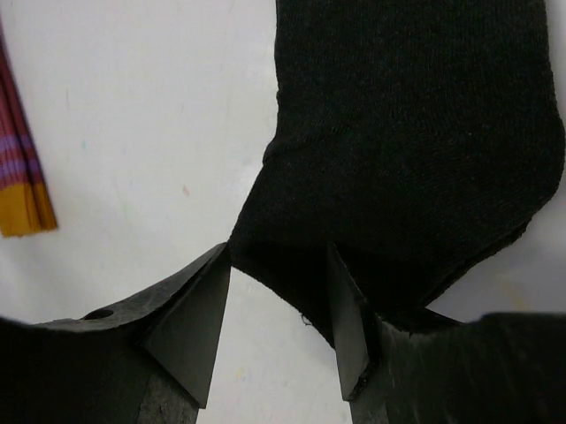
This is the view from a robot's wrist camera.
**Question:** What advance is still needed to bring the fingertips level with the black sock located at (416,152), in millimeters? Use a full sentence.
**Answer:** To be level with the black sock located at (416,152), the gripper must still advance 9 millimeters.

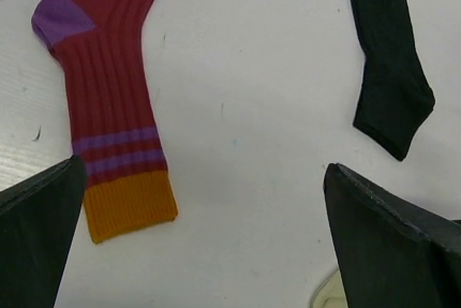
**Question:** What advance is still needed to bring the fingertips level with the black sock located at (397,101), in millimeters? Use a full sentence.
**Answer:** To be level with the black sock located at (397,101), the gripper must still advance 250 millimeters.

